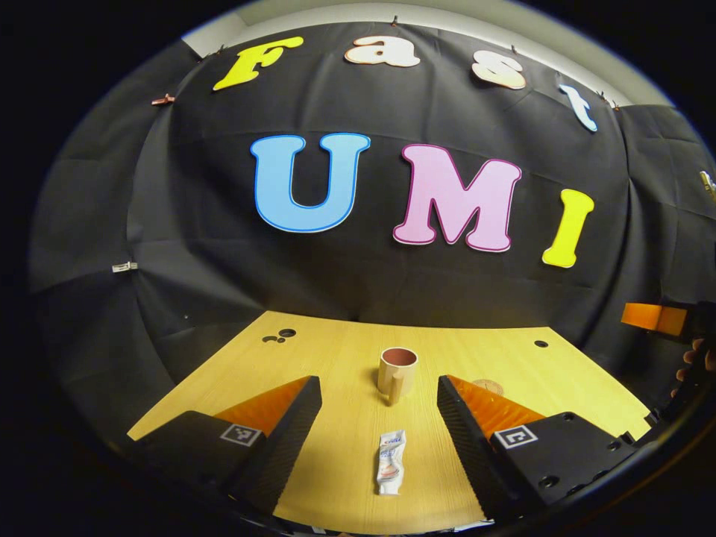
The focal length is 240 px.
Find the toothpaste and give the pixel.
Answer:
(389, 462)

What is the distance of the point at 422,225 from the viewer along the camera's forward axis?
2.109 ft

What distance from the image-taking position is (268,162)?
1.971 ft

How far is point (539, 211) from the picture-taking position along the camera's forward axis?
58.0 cm

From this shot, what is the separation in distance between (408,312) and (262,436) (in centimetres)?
71.9

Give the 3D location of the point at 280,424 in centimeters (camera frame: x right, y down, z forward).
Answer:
(-3.8, 8.0, 8.3)

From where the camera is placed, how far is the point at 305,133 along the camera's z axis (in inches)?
22.37

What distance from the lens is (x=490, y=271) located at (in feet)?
2.205

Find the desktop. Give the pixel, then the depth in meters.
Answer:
(324, 372), 0.524 meters

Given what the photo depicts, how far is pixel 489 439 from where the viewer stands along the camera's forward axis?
6.1cm

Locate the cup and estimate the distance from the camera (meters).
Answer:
(397, 372), 0.408 meters

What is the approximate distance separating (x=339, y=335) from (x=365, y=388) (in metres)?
0.253

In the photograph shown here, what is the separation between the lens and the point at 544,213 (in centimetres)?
57.9

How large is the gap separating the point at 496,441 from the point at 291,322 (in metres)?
0.775

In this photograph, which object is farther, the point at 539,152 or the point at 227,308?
the point at 227,308

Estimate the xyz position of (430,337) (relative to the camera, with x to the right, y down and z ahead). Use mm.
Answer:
(228, 250, 704)

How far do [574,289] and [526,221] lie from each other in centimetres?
41.2

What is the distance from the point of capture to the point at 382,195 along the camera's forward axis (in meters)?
0.626

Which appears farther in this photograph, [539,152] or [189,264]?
[189,264]
